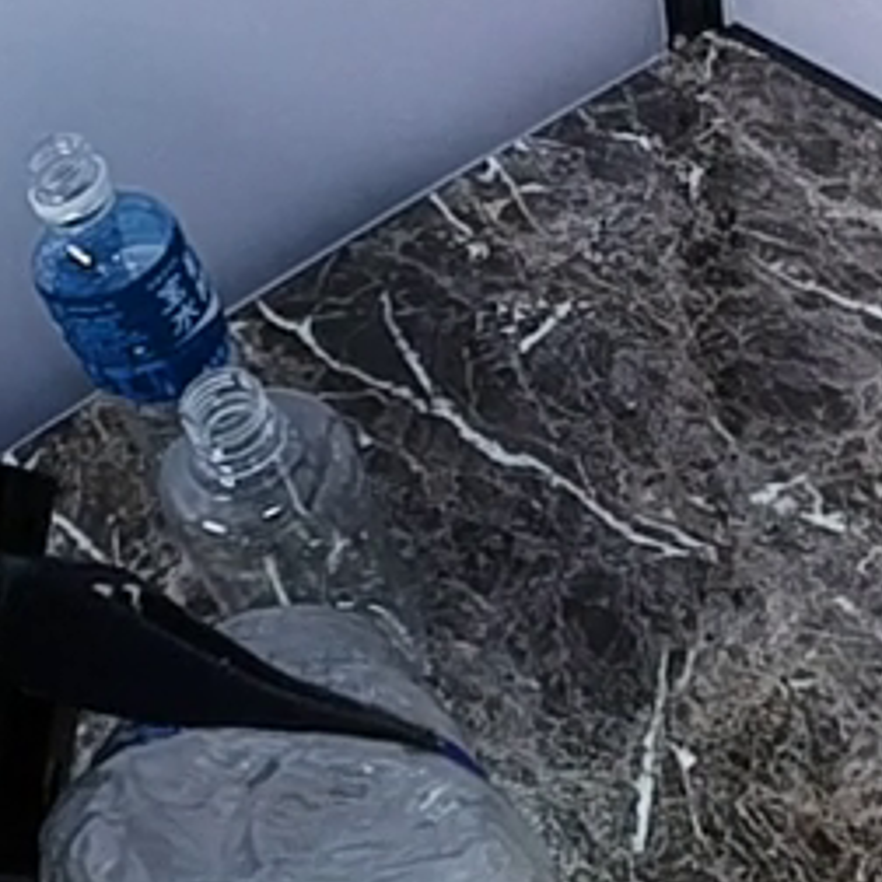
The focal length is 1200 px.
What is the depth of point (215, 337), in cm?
48.4
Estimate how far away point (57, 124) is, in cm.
59.5
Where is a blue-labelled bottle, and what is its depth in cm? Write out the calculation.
Location: (124, 285)
Opposite edges: (49, 307), (180, 232)
Apparent span = √((180 − 49)² + (307 − 232)²) = 151 px
Real span ≈ 5.8 cm
Depth = focal length × real span ÷ apparent span = 1200 × 5.8 ÷ 151 = 46.1 cm
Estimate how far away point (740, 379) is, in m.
0.53
